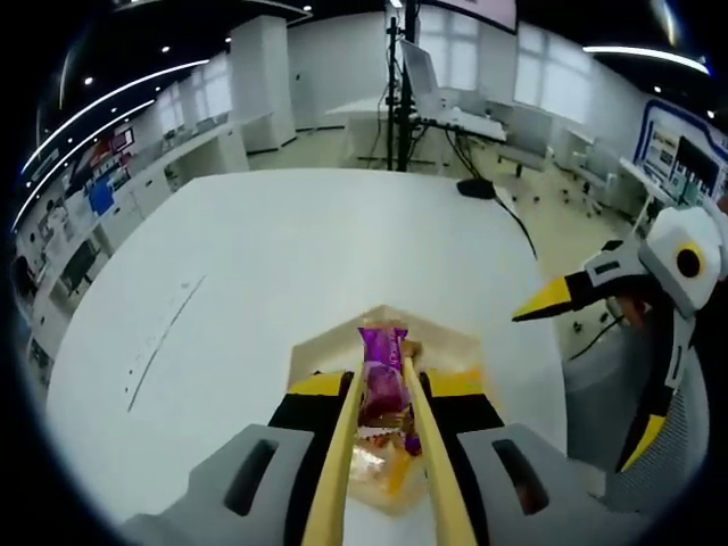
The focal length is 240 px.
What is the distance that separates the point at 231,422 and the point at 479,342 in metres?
0.291

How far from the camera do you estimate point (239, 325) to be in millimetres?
283

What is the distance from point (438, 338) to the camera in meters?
0.252

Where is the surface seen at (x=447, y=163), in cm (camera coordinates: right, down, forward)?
(74.7, -120.8, 247.7)

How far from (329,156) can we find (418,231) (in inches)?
113.96

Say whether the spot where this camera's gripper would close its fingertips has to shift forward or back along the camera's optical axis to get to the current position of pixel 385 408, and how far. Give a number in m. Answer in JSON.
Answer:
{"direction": "back", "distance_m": 0.021}

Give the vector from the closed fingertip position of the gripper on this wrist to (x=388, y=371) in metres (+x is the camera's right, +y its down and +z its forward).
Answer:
(0.006, 0.004, -0.004)

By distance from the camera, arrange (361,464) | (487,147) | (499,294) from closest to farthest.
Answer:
(361,464) → (499,294) → (487,147)

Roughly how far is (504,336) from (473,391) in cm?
22.8

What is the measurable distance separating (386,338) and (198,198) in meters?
0.813

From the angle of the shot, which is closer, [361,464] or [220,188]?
[361,464]

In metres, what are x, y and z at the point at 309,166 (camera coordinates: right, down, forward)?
(-0.869, -1.241, 2.627)

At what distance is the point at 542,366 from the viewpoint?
232 mm

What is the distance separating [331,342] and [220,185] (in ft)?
2.402

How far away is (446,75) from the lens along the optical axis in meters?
2.948

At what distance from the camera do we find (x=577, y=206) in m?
2.074

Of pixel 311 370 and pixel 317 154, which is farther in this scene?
pixel 317 154

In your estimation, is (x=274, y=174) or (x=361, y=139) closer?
(x=274, y=174)

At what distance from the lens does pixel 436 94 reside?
651mm

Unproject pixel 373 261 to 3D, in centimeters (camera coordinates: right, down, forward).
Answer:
(-1.3, -1.3, 37.0)

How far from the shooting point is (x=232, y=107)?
2863mm

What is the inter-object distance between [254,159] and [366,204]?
12.065 ft

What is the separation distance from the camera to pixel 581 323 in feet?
3.577

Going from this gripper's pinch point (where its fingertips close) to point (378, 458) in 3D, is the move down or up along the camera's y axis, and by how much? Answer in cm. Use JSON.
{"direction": "down", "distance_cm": 11.4}

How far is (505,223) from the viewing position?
44.6cm

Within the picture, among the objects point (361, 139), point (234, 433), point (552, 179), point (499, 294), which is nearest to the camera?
point (234, 433)

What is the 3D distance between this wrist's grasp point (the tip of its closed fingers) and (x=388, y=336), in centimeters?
2.0
